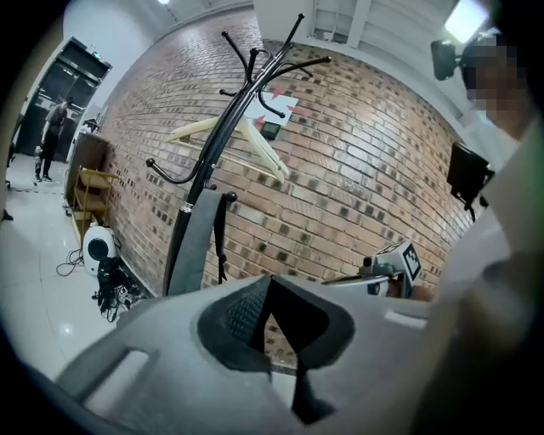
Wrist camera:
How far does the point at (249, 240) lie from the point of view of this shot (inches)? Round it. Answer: The camera is 23 in from the point at (249, 240).
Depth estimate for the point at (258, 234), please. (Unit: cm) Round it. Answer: Somewhere near 59 cm.
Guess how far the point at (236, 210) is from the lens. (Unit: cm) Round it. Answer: The depth is 60 cm.
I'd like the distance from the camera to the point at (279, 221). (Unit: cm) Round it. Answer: It's roughly 57 cm from the lens.
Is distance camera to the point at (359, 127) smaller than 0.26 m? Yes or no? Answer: no
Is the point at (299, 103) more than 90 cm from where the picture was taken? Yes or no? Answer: no
